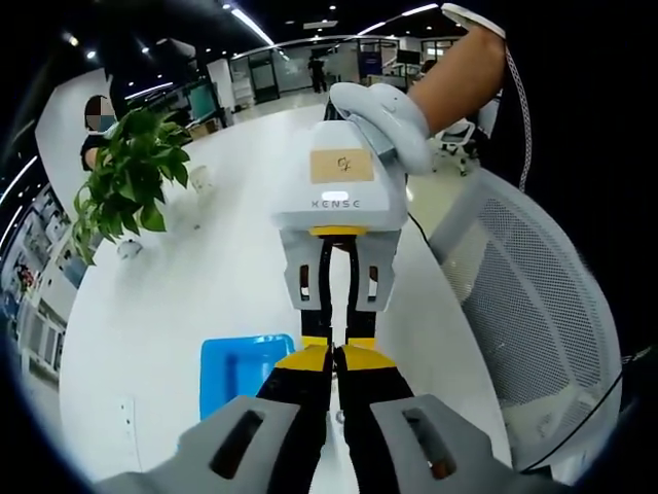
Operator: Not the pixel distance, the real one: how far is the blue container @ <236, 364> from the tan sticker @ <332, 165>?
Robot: about 28.4 cm
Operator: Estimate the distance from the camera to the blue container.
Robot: about 24.5 cm
